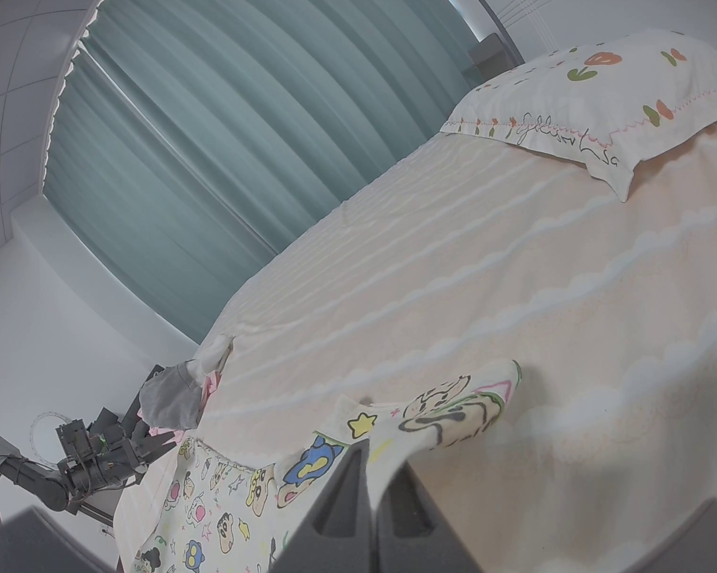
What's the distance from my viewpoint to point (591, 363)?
Its depth is about 9.4 centimeters.
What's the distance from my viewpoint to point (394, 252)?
Its depth is about 35.4 centimeters.
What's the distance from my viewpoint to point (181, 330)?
Its depth is about 224.0 centimeters.
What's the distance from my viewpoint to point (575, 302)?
Its depth is about 12.3 centimeters.
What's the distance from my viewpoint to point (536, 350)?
Its depth is about 12.3 centimeters.
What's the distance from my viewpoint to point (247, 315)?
Its depth is about 77.2 centimeters.
